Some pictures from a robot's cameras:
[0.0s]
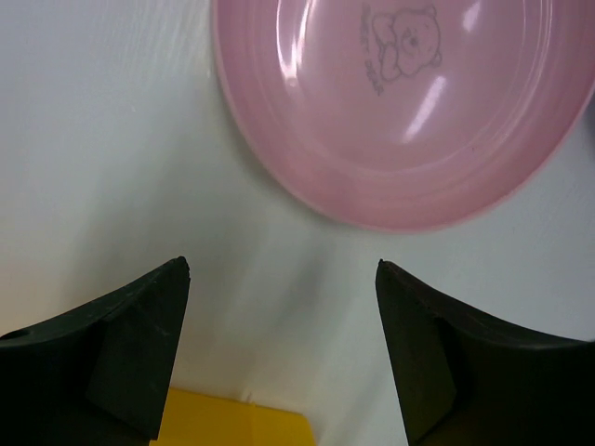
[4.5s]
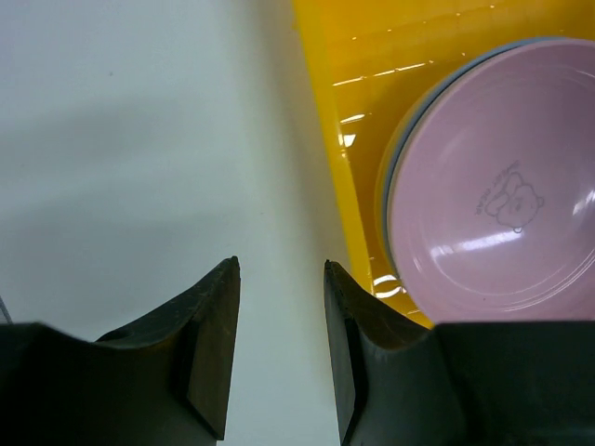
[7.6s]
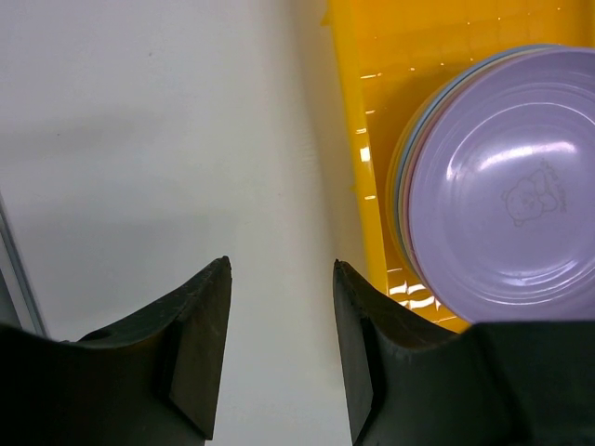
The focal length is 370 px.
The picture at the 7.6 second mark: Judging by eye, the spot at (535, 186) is 25.9 centimetres from the camera.
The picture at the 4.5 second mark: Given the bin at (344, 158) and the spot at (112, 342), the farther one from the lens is the bin at (344, 158).
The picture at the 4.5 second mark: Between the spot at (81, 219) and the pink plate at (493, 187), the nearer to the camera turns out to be the pink plate at (493, 187).
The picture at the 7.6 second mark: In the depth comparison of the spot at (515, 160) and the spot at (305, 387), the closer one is the spot at (515, 160).
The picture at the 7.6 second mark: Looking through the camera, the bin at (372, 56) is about 28.2 centimetres away.
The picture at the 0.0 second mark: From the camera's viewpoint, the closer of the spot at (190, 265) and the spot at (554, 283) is the spot at (190, 265).
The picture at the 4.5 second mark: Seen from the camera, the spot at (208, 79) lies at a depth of 25.4 centimetres.
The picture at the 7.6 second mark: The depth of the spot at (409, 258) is 25.7 centimetres.
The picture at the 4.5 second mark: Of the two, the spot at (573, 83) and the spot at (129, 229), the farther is the spot at (129, 229).
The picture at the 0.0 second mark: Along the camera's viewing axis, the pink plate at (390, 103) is 19.9 centimetres out.
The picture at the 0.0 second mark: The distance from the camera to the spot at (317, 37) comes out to 18.2 centimetres.
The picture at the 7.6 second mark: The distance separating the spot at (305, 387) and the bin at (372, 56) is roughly 29.2 centimetres.
